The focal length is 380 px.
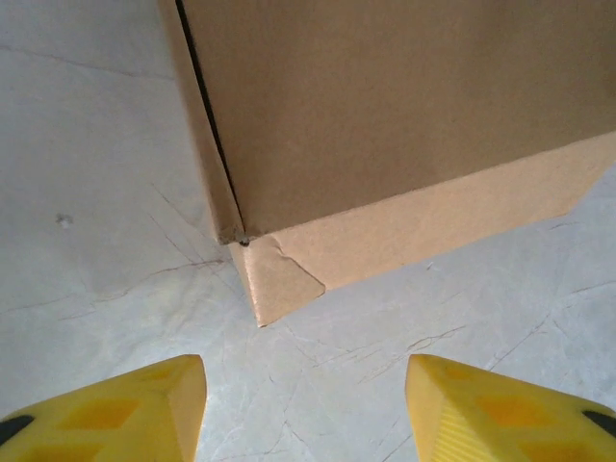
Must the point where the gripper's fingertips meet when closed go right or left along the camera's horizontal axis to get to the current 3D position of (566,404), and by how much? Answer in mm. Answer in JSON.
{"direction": "right", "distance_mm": 45}

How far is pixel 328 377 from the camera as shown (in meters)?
0.163

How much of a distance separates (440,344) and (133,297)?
0.448 feet

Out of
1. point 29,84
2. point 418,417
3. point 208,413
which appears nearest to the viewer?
point 418,417

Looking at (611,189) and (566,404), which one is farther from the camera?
(611,189)

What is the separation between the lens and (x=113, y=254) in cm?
13.3

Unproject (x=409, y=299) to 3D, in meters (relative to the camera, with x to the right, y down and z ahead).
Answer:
(0.048, 0.031, 0.171)

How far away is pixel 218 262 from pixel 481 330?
13.2cm

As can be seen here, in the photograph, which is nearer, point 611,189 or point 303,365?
point 303,365

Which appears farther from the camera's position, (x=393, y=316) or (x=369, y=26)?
(x=393, y=316)

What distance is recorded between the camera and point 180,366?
3.22 inches

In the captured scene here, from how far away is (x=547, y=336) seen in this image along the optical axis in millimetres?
198

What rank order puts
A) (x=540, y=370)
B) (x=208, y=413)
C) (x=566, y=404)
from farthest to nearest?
(x=540, y=370), (x=208, y=413), (x=566, y=404)

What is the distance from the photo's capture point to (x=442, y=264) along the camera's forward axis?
174 millimetres

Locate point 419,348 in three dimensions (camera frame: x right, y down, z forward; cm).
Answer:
(5.4, 5.4, 17.5)

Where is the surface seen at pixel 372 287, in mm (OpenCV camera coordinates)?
(30, 24, 165)

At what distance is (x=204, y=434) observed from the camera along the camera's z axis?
150mm

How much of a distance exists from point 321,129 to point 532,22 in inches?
2.93

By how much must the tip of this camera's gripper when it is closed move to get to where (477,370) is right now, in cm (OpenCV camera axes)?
(3.6, -0.6, -1.3)

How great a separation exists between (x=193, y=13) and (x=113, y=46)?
0.061m

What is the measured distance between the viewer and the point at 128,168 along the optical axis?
13.2 centimetres

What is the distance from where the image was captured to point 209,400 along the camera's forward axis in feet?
0.490

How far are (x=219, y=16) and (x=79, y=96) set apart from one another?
6.9 centimetres

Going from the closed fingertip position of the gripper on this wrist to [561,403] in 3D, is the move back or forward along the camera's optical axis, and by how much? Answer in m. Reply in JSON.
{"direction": "back", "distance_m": 0.027}

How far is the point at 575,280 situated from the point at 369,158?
167 mm

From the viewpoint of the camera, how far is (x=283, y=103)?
0.093 m

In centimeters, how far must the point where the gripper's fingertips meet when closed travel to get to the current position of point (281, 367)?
6.8
